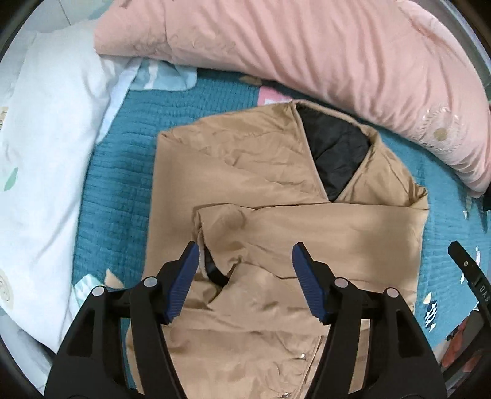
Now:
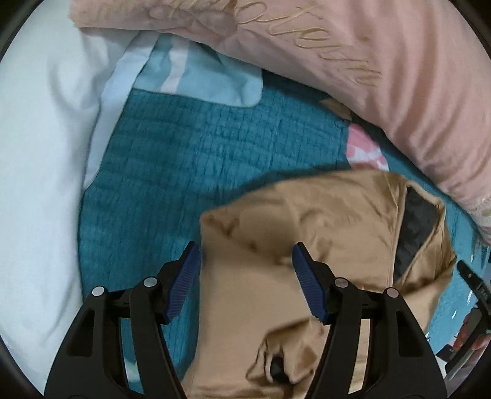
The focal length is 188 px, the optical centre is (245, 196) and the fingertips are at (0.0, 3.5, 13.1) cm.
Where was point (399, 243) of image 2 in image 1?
[313, 152]
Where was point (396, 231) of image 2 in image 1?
[303, 140]
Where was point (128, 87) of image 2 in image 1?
[126, 89]
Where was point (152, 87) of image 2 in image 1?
[139, 88]
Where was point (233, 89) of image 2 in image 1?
[182, 82]
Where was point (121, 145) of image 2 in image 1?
[121, 119]
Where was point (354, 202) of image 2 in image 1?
[254, 123]
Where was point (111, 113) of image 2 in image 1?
[116, 103]
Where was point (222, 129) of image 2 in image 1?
[175, 103]
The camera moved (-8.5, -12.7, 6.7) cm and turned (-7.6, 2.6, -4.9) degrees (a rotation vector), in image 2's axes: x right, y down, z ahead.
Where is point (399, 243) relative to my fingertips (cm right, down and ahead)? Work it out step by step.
In image 1: (313, 152)
Lens distortion: too large to triangulate
Depth ≈ 15.0 cm
Right of the camera ≈ 16.9 cm
Down from the camera ≈ 5.2 cm
From the fingertips = (right, down, depth) − fingertips = (16.9, 5.2, 15.0) − (0.0, 3.5, 13.1) = (16.9, 1.7, 1.9) cm
Would closing now pinch that exact spot? no
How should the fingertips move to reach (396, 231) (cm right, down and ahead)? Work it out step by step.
In image 1: (303, 140)
Lens distortion: too large to triangulate
Depth ≈ 14.4 cm
Right of the camera ≈ 15.5 cm
Down from the camera ≈ 3.6 cm
From the fingertips = (right, down, depth) − fingertips = (15.5, 3.6, 14.4) − (0.0, 3.5, 13.1) = (15.5, 0.1, 1.3) cm
Would closing now pinch that exact spot? no
